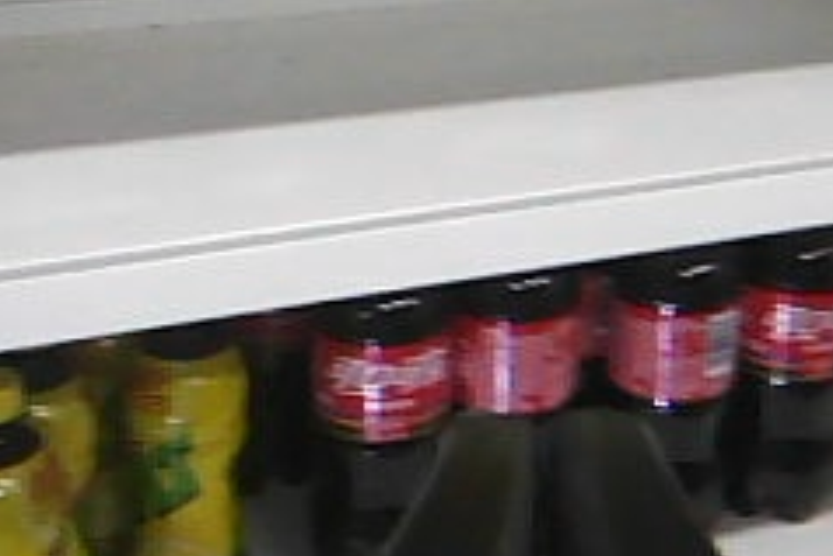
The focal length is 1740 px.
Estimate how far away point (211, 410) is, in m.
0.92
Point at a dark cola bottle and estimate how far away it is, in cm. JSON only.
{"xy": [799, 305], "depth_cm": 103.5}
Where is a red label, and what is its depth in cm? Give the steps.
Location: (386, 393)
Edge pixels: (317, 392), (449, 388)
Size in the image = sqrt((449 - 317)**2 + (392 - 388)**2) = 132 px
Real size ~ 7.3 cm
Distance from the camera = focal length * real size / size in the image = 1740 * 7.3 / 132 = 96.2 cm
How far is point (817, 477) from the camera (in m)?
1.08
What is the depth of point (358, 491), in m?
0.98
